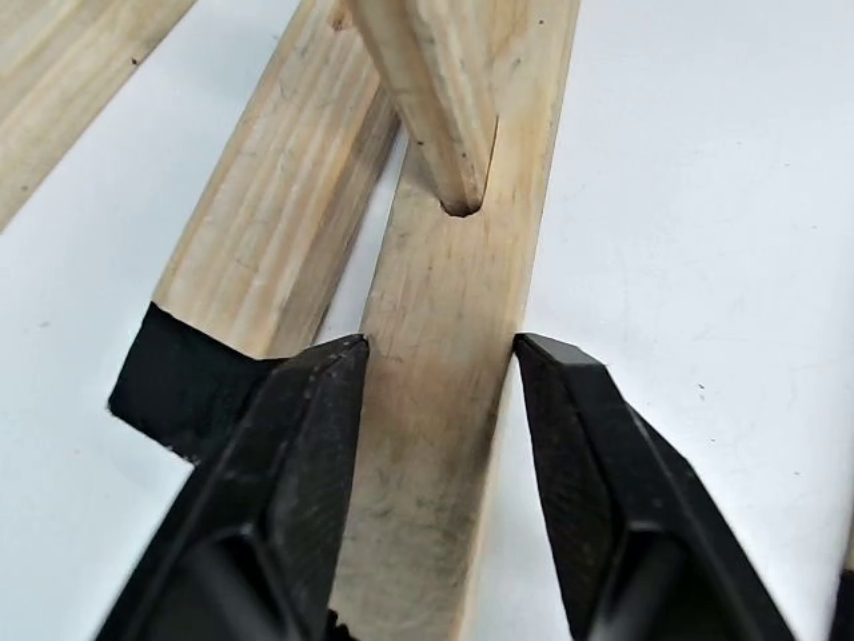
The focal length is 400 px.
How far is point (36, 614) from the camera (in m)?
0.11
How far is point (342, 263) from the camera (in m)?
0.12
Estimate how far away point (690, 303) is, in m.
0.11
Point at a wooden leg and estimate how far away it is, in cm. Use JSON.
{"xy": [449, 290], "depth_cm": 10.0}
